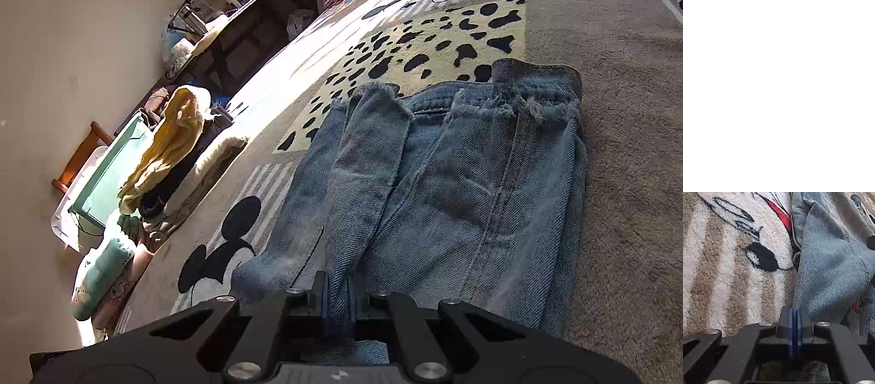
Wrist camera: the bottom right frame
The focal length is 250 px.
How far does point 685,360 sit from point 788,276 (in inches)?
5.05

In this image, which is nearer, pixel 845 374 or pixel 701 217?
pixel 845 374

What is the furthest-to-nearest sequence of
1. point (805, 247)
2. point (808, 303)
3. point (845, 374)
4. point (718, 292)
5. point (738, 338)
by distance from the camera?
1. point (805, 247)
2. point (808, 303)
3. point (718, 292)
4. point (738, 338)
5. point (845, 374)

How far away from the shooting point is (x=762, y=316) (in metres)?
0.151

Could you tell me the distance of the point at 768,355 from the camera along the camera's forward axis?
103mm

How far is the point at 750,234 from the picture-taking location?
0.597 ft

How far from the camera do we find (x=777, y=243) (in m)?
0.207

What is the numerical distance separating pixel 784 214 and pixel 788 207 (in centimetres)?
2.2

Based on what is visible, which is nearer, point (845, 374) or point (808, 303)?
point (845, 374)

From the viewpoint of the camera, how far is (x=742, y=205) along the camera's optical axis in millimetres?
195

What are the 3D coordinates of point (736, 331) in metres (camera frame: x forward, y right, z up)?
(0.132, -0.023, -0.023)

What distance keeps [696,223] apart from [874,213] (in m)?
0.766

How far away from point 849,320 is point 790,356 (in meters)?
0.120

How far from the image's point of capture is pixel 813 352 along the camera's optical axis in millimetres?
103

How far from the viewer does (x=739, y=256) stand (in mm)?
162

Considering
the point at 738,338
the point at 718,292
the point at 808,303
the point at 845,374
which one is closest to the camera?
the point at 845,374

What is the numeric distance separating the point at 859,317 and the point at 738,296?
0.416 ft

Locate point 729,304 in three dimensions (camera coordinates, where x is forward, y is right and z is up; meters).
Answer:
(0.137, -0.028, -0.009)

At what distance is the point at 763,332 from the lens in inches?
4.17

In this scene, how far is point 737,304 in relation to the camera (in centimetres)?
14.2

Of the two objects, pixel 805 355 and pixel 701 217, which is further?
pixel 701 217

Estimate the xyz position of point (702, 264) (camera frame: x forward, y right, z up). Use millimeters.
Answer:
(136, -43, 13)

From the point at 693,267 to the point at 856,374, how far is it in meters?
0.100
